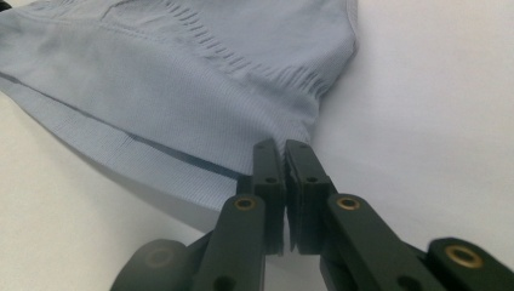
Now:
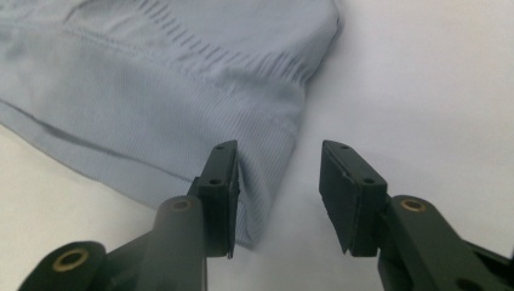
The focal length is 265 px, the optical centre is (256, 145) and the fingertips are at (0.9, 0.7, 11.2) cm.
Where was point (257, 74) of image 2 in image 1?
[277, 83]
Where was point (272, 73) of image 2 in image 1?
[290, 84]
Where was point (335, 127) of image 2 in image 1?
[345, 141]
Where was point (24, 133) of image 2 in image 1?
[46, 121]
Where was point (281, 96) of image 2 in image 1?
[297, 106]
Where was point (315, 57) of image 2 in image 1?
[332, 74]
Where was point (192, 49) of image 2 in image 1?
[217, 53]
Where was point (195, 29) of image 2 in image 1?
[221, 37]
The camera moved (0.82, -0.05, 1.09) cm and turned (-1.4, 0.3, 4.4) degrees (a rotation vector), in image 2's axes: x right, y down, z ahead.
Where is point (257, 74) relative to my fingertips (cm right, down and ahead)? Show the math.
In image 1: (277, 83)
Lens distortion: small
Without the rotation = (277, 83) rotated by (1.4, -0.3, -4.4) degrees = (271, 75)
Shift in x = 271 − 257 = 14 px
Pixels from centre = 271 − 256 = 15 px
Depth = (focal length × move right − pixels from centre × move ahead) ÷ shift = (265 × 0.82 − 15 × 1.09) ÷ 14 = (217.3 − 16.35) ÷ 14 = 200.95 ÷ 14 = 14.4 cm
Right of the camera = (x − centre x) × depth ÷ focal length = (257 − 256) × 14.4 ÷ 265 = 0.1 cm
Down from the camera = (y − centre y) × depth ÷ focal length = (74 − 145) × 14.4 ÷ 265 = -3.9 cm
From the fingertips = (right, down, depth) − fingertips = (0.1, -3.9, 14.4) − (0.9, 0.7, 11.2) = (-0.8, -4.6, 3.2) cm
Between the fingers? no
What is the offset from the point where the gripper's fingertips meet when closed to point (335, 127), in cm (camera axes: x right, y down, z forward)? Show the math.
In image 1: (345, 141)
Lens distortion: small
Without the rotation = (345, 141) rotated by (1.4, -0.3, -4.4) degrees = (343, 128)
Shift in x = 343 − 335 = 8 px, too small to triangulate
Depth by eye ≈ 14.2 cm
Right of the camera = (x − centre x) × depth ÷ focal length = (335 − 256) × 14.2 ÷ 265 = 4.2 cm
Down from the camera = (y − centre y) × depth ÷ focal length = (127 − 145) × 14.2 ÷ 265 = -1.0 cm
From the fingertips = (right, down, depth) − fingertips = (4.2, -1.0, 14.2) − (0.9, 0.7, 11.2) = (3.3, -1.7, 3.0) cm
Between the fingers? no
